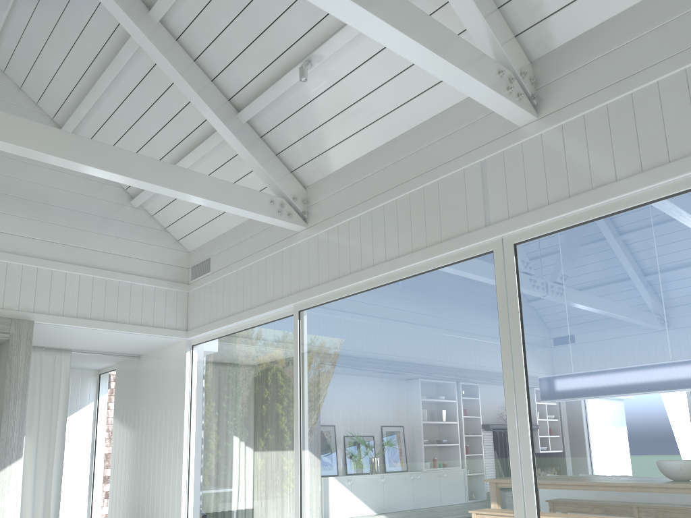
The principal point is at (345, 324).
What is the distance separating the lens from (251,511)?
5.62 m

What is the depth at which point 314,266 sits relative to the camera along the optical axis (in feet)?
17.1

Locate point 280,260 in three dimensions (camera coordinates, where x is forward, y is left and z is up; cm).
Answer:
(562, 62, 60)

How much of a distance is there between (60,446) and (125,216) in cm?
284

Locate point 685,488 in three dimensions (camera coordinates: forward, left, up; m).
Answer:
(2.82, -1.62, -0.78)

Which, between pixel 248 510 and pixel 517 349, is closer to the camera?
pixel 517 349

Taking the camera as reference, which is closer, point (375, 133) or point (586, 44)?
point (586, 44)

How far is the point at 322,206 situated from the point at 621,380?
9.75 feet

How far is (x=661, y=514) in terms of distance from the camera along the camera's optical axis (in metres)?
2.89

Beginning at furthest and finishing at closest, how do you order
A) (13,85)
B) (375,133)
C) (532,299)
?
(13,85)
(375,133)
(532,299)

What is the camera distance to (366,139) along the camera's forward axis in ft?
15.5

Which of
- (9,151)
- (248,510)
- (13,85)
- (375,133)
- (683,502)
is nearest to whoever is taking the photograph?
(683,502)

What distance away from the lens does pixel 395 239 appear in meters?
4.48

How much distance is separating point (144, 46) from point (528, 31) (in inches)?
115

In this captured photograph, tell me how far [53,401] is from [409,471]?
4.93 meters

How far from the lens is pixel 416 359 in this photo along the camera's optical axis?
4212 millimetres

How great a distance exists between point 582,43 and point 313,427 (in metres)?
3.37

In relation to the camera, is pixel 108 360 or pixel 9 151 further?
pixel 108 360

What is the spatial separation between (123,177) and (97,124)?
7.23ft

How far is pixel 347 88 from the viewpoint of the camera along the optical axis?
175 inches

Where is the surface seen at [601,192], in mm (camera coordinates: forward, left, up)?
(3277, -1411, 726)

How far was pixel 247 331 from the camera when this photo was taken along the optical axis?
6.04 meters

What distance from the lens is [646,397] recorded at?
9.87ft
